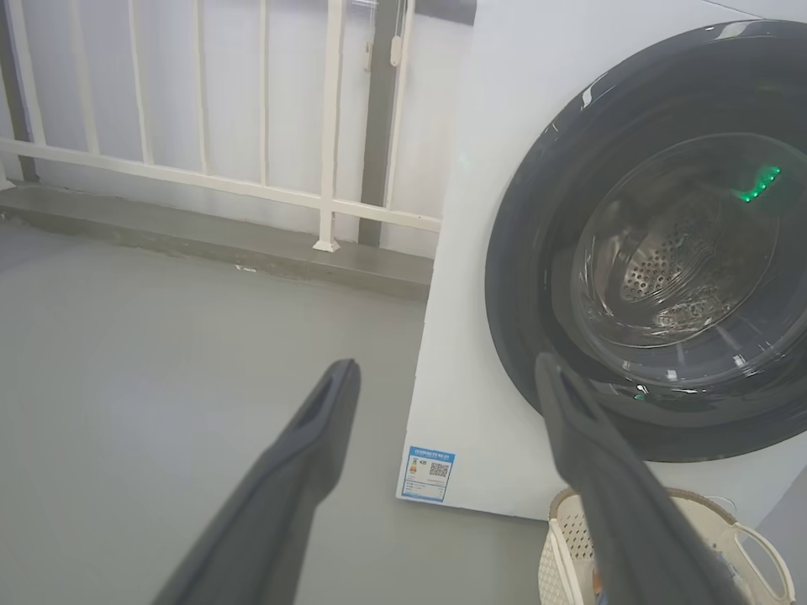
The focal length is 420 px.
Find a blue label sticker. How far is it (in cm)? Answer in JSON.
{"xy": [428, 471], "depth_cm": 60.2}
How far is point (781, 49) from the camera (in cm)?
34.3
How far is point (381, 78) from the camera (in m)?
1.079
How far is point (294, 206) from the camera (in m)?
1.318
